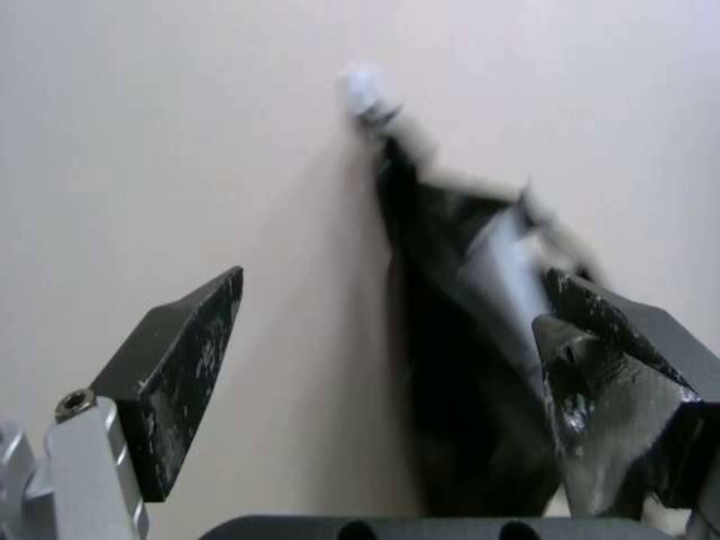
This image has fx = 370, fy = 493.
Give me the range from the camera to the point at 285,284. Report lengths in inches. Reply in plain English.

From the lens, the point at 285,284 is about 16.1 in away.

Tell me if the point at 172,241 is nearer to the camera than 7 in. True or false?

false

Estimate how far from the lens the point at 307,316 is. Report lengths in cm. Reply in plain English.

The distance between the lens and the point at 307,316 is 41.8 cm.

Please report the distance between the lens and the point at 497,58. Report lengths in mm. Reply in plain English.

In this image, the depth of the point at 497,58 is roughly 505 mm.

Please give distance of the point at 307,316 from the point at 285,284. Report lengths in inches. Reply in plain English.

The distance of the point at 307,316 from the point at 285,284 is about 1.4 in.

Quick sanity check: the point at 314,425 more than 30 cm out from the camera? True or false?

true

